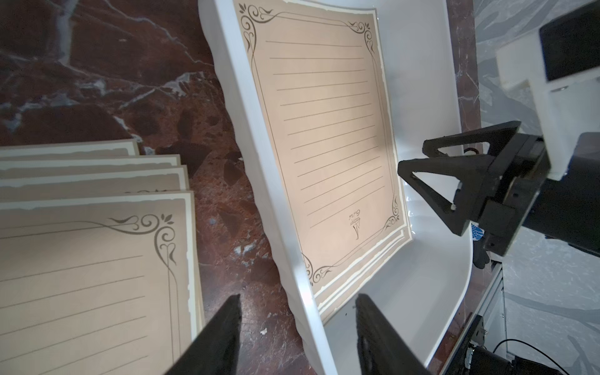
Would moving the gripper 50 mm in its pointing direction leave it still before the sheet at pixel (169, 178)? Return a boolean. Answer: True
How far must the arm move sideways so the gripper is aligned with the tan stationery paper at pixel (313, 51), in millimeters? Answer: right 14
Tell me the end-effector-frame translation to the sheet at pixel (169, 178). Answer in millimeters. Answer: left 83 / up 31 / forward 61
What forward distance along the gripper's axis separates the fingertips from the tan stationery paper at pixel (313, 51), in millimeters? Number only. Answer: 171
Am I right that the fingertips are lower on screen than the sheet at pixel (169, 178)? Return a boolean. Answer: True
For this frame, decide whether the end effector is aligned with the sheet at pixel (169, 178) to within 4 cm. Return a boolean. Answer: False
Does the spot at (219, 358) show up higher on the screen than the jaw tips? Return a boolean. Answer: False
